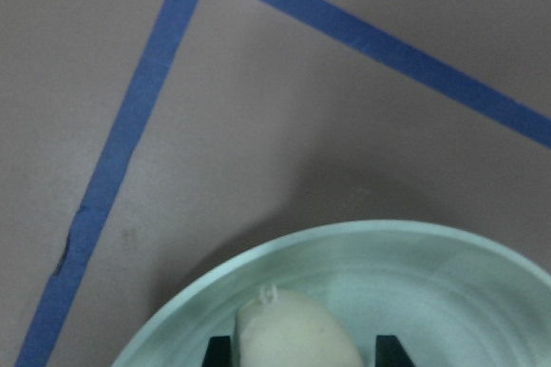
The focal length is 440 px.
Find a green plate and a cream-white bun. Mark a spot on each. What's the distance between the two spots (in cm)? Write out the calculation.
Green plate: pixel (437, 277), depth: about 16.1 cm
Cream-white bun: pixel (290, 348), depth: about 13.6 cm
Gap across the image: about 5.8 cm
Depth gap = 16.1 - 13.6 = 2.5 cm
Straight-line distance = sqrt(gap across the image^2 + depth gap^2) = sqrt(5.8^2 + 2.5^2) = 6.3 cm
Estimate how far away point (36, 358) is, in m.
0.157
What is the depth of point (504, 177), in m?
0.168
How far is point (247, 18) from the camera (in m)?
0.148
